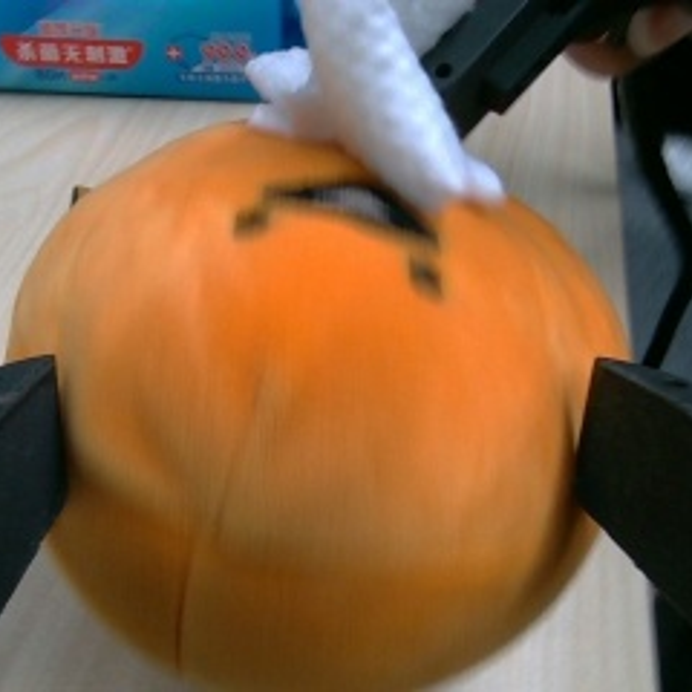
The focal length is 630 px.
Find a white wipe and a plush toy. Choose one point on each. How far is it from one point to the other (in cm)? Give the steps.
White wipe: pixel (376, 96), depth ≈ 9.6 cm
Plush toy: pixel (304, 433), depth ≈ 8.8 cm
Difference across the image ≈ 5.2 cm
Depth difference = 9.6 − 8.8 = 0.8 cm
Total distance = √(difference across the image² + depth difference²) = √(5.2² + 0.8²) = 5.3 cm
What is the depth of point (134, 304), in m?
0.083
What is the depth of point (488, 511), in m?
0.088
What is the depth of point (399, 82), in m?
0.096
